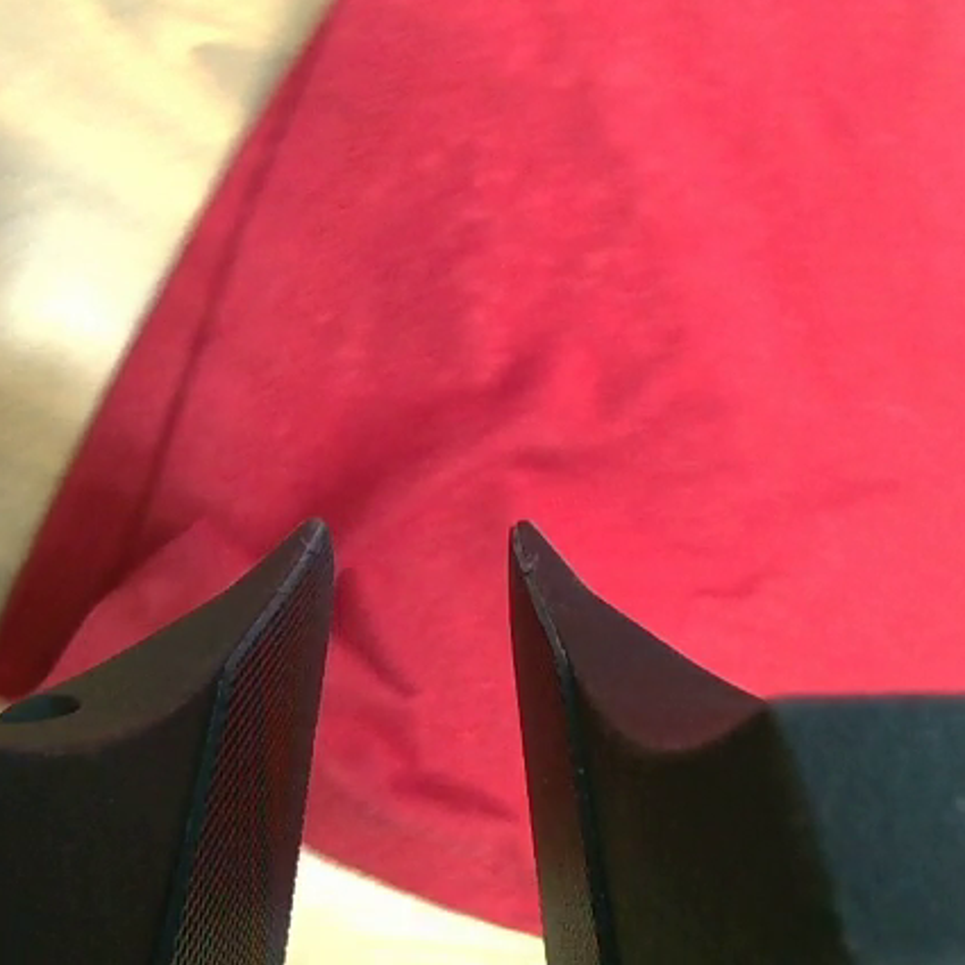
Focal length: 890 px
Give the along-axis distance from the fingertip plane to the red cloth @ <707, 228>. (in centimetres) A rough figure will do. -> 15
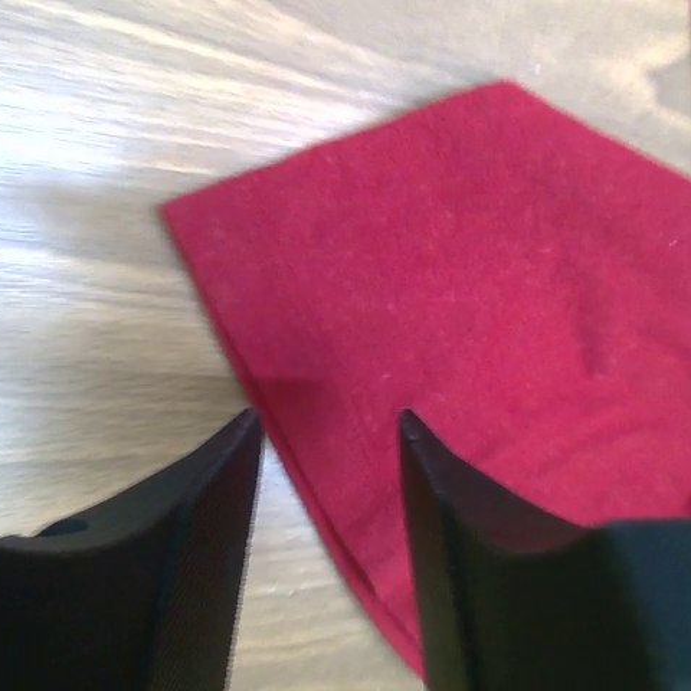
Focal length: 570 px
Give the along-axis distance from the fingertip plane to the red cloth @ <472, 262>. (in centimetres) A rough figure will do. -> 5
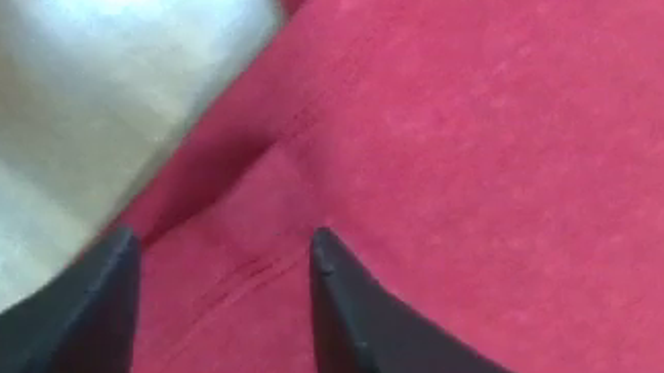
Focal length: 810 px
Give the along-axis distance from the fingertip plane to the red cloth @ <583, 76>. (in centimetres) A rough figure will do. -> 7
